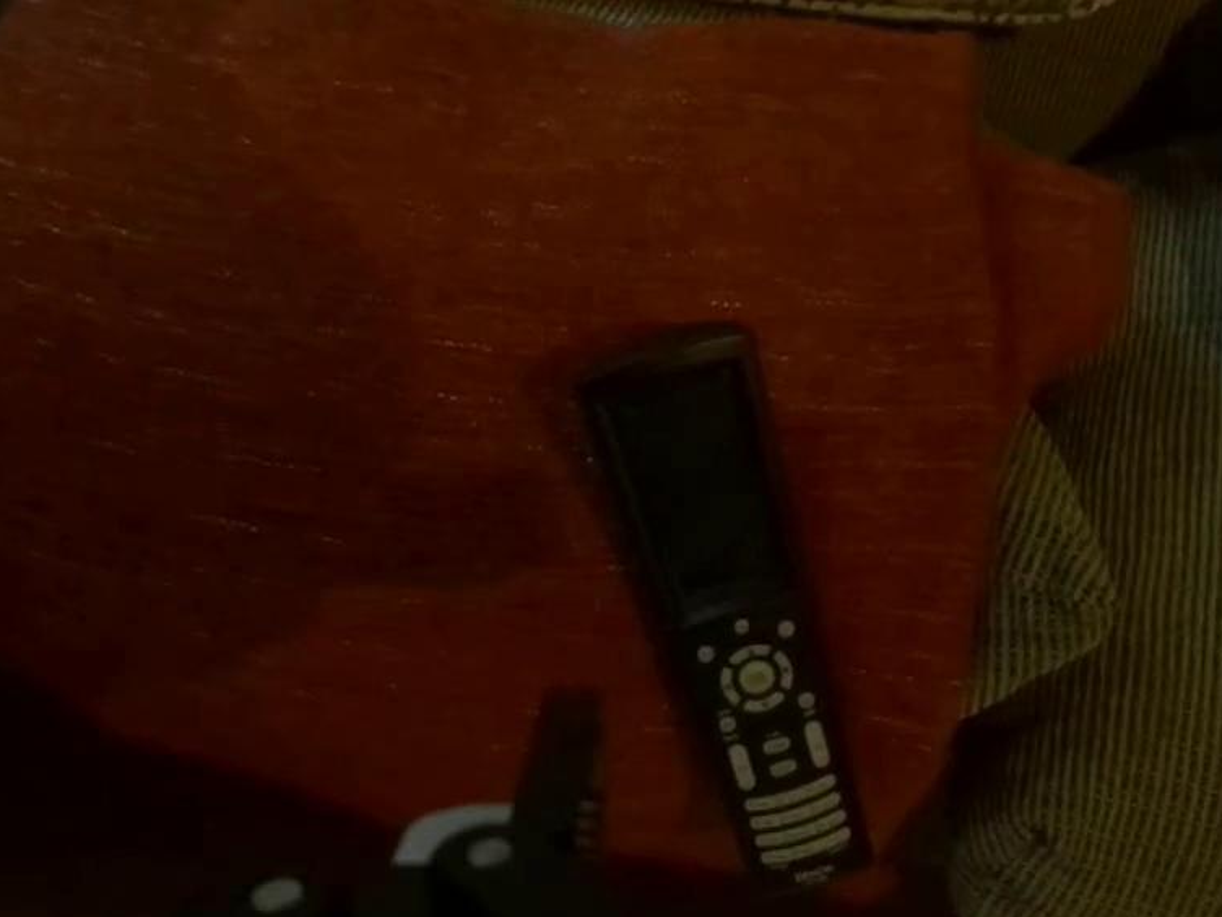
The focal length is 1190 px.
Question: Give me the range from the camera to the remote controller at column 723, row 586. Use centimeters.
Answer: 41.2 cm.

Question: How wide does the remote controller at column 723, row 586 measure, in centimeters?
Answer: Around 5.3 cm, I'd say.

